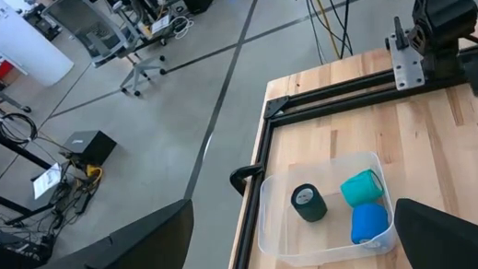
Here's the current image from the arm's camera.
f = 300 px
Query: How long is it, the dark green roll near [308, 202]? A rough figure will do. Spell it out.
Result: Sixty-six millimetres
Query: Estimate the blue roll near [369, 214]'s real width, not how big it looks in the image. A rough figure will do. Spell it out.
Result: Fifty millimetres
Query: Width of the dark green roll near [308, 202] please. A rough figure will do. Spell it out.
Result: Forty-four millimetres
